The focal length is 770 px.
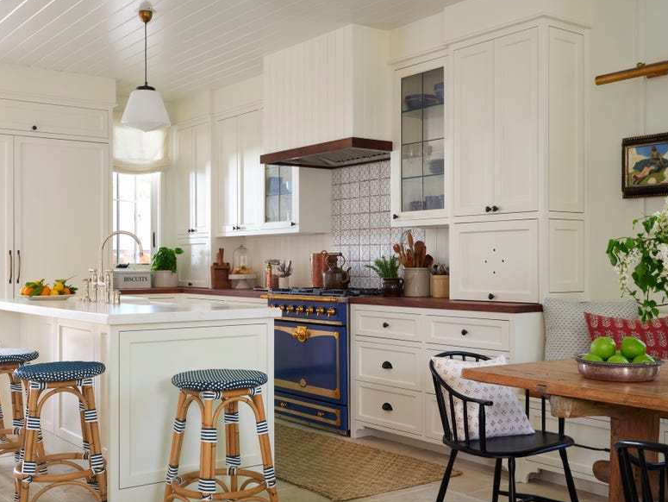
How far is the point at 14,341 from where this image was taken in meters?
4.98

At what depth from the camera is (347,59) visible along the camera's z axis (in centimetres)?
506

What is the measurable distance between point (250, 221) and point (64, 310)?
9.24ft

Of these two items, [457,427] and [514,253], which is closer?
[457,427]

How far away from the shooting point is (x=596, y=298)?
14.2 feet

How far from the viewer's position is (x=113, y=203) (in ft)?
22.7

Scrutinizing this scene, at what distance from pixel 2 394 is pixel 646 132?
4.28 meters

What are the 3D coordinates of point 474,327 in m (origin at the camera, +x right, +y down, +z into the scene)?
(0.77, 0.42, 4.23)

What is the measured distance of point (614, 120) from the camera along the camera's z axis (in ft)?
14.0

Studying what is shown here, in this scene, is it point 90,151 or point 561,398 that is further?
point 90,151

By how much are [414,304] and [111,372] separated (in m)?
1.87

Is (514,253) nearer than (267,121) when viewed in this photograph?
Yes

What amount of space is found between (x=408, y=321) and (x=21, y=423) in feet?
7.36

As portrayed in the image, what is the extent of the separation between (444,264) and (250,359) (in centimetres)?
180

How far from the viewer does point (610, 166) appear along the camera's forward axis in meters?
4.28

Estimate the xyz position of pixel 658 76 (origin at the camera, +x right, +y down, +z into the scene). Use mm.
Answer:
(1699, -912, 4077)

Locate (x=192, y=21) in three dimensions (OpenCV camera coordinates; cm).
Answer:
(-91, -148, 498)

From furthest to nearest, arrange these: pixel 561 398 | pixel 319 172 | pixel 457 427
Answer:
pixel 319 172
pixel 457 427
pixel 561 398

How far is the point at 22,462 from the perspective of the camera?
335 cm

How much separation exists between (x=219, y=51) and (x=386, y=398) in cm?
282

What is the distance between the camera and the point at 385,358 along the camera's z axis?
476 centimetres

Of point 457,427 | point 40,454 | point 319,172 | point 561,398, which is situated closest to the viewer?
point 561,398

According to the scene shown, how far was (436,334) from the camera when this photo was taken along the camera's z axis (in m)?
4.44
